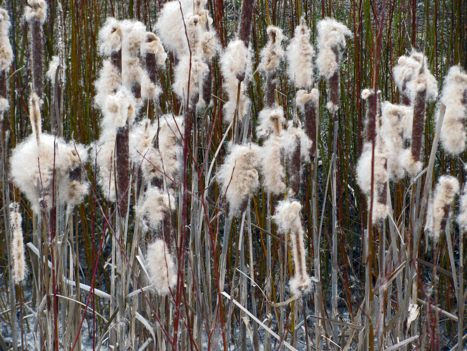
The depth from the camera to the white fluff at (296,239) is 85.4 centimetres.
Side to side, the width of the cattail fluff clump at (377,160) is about 4.7 centimetres.
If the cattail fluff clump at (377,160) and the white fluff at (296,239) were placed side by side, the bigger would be the cattail fluff clump.
